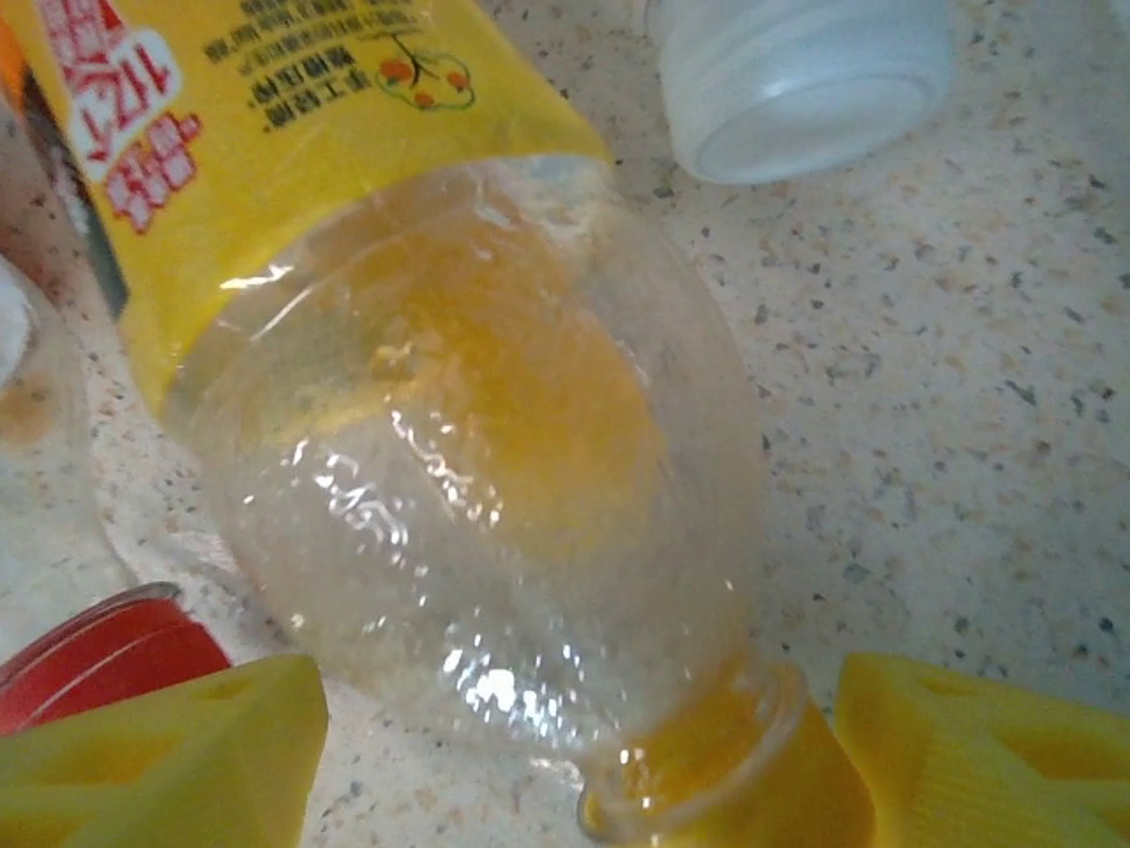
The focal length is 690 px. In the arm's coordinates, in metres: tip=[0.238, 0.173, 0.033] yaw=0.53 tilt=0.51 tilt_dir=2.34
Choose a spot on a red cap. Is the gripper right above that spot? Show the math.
Red cap: pixel (96, 656)
Where the gripper would land: (577, 687)
Gap right in the image ~ -0.059 m
Gap up in the image ~ 0.007 m
Image right, in the arm's axes = (cos(yaw), sin(yaw)) = (cos(0.53), sin(0.53)) = (0.863, 0.506)
Image up, in the arm's axes = (-sin(yaw), cos(yaw)) = (-0.506, 0.863)
Move = gap right * image right + gap up * image up = -0.059 * (0.863, 0.506) + 0.007 * (-0.506, 0.863) = (-0.054, -0.024) m
Goal = tip + move = (0.238, 0.173) + (-0.054, -0.024) = (0.184, 0.149) m
Length of the move = sqrt((-0.054)**2 + (-0.024)**2) = 0.059 m
Lined up (within 0.02 m)? 0.059 >= 0.02, so no
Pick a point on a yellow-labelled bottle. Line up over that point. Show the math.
Yellow-labelled bottle: pixel (475, 442)
Where the gripper would land: (577, 687)
Gap right in the image ~ -0.005 m
Gap up in the image ~ 0.032 m
Image right, in the arm's axes = (cos(yaw), sin(yaw)) = (cos(0.53), sin(0.53)) = (0.863, 0.506)
Image up, in the arm's axes = (-sin(yaw), cos(yaw)) = (-0.506, 0.863)
Move = gap right * image right + gap up * image up = -0.005 * (0.863, 0.506) + 0.032 * (-0.506, 0.863) = (-0.021, 0.025) m
Goal = tip + move = (0.238, 0.173) + (-0.021, 0.025) = (0.217, 0.198) m
Length of the move = sqrt((-0.021)**2 + 0.025**2) = 0.033 m
Lined up already (within 0.02 m)? 0.033 >= 0.02, so no
